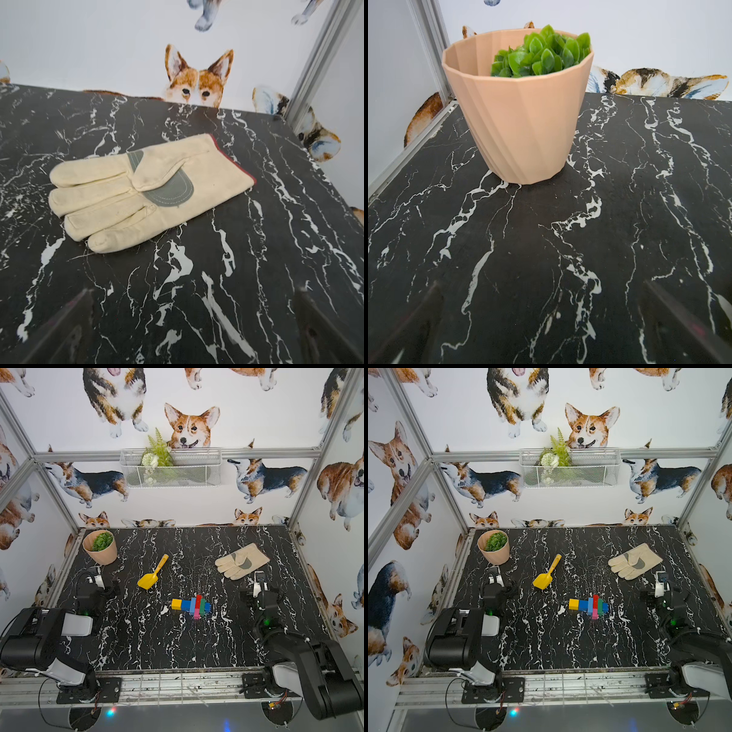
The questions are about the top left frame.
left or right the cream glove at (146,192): left
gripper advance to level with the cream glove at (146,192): 0.158 meters
